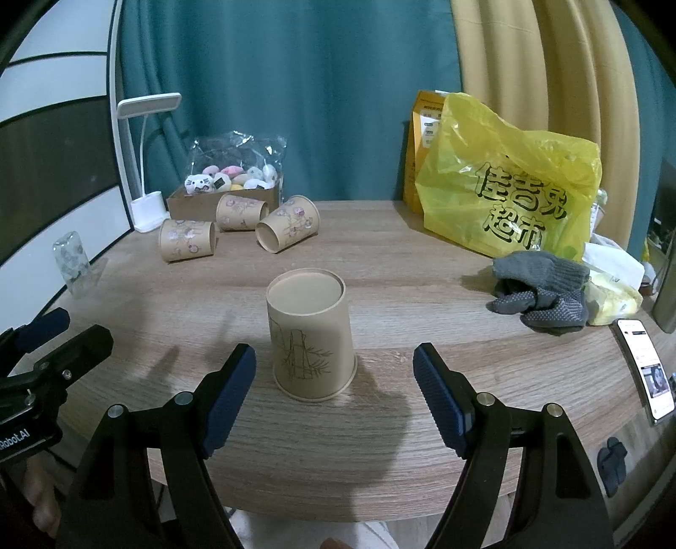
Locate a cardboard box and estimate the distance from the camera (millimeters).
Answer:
(190, 203), 478 millimeters

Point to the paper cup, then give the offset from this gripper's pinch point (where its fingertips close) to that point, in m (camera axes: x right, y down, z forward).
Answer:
(311, 334), offset (-0.015, -0.002, 0.028)

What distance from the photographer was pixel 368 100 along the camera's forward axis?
45.4 centimetres

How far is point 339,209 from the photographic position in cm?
54.6

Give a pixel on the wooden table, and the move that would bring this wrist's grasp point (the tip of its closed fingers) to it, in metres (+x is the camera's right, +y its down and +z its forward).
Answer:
(423, 270), offset (0.118, -0.045, 0.205)

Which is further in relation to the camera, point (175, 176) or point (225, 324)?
point (175, 176)

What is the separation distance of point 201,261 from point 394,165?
0.445 meters

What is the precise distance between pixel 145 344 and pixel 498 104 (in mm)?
798

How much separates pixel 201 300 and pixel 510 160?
48.1 centimetres

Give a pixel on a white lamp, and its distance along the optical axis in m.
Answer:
[142, 169], 0.478 m

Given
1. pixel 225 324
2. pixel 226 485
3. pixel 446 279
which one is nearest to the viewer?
pixel 226 485

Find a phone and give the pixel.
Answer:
(644,370)

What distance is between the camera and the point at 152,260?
382 mm

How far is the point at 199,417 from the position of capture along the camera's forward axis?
0.065m

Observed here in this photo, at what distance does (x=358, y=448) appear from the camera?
0.497 feet

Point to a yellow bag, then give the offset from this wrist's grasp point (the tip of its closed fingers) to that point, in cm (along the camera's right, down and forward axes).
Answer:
(507, 186), offset (27.2, -18.0, 19.7)

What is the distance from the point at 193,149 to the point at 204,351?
495 millimetres

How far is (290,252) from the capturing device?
38.9 centimetres

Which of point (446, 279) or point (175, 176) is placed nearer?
point (446, 279)

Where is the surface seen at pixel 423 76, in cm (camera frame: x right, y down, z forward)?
(19.9, -44.6, 42.4)

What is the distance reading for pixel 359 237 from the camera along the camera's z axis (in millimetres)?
424

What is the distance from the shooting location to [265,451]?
5.83 inches

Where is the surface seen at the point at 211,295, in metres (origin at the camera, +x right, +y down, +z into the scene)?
(-0.153, 0.023, 0.300)
